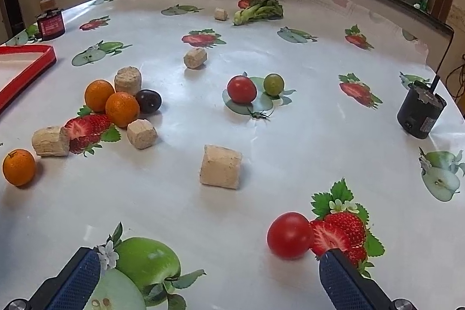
If paint floods the photo upward from the bottom, does the red tomato seen at <291, 235> stay clear of it longer than the orange seen at <19, 163>?
=> No.
Which direction, right or left from the camera's perspective, does the orange seen at <19, 163> travel if someone pushes it directly toward the red tomato seen at <291, 235>?
=> Right.
Packing a shelf left to right in the order shown in the photo, does the red tomato seen at <291, 235> go in after or before the orange seen at <19, 163>?
=> After.
If the photo is trimmed a little at a time from the top, which of the orange seen at <19, 163> or the red tomato seen at <291, 235> gets cut off first?
=> The orange.
